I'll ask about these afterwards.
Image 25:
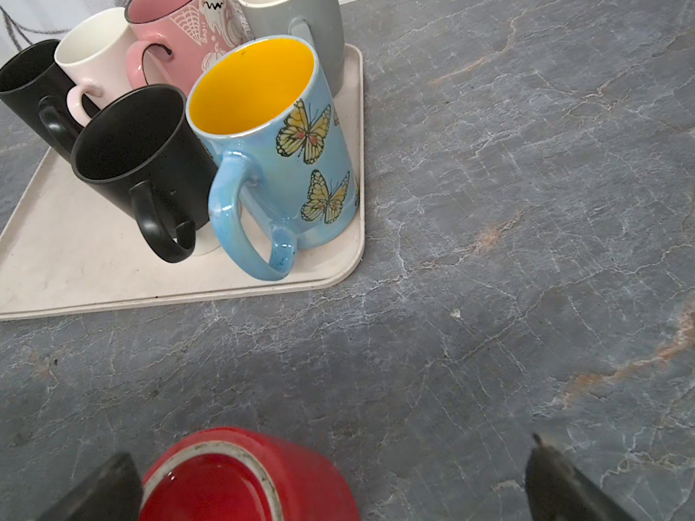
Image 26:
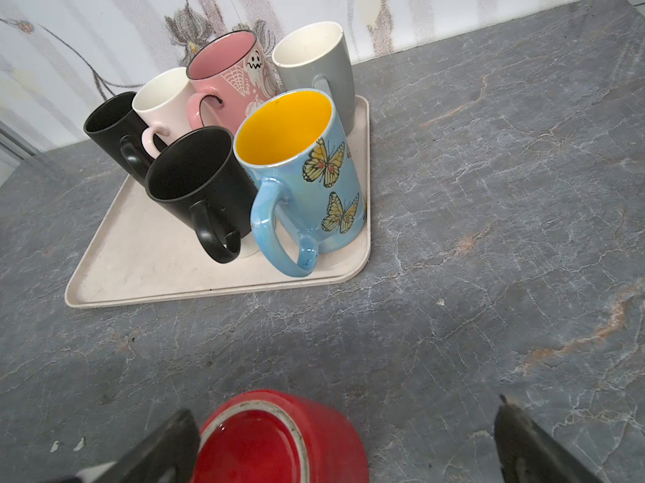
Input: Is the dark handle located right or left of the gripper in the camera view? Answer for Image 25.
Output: left
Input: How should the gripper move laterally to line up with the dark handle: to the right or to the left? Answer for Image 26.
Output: left
